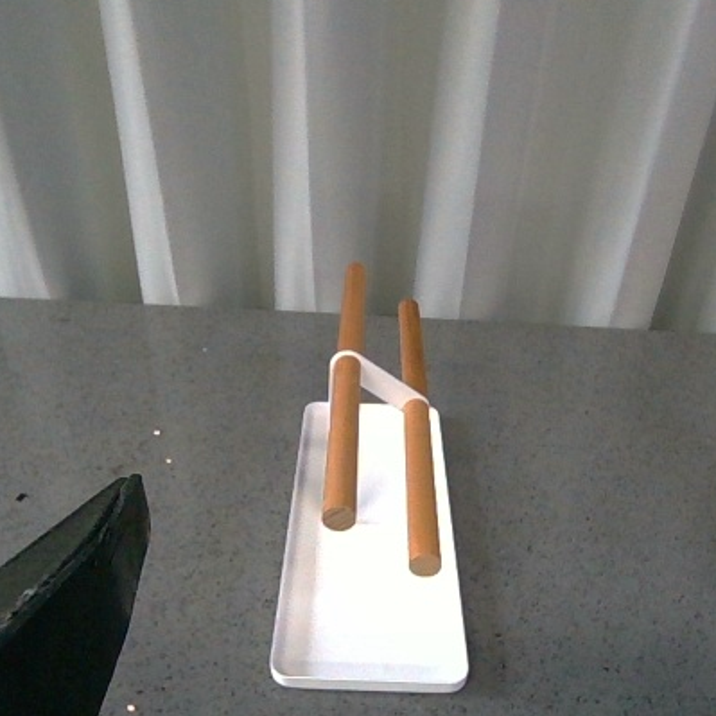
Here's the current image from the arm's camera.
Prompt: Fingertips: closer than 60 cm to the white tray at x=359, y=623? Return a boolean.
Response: True

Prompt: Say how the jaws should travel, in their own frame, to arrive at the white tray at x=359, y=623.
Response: Left: 1.2 cm, then down: 26.8 cm, then forward: 20.1 cm

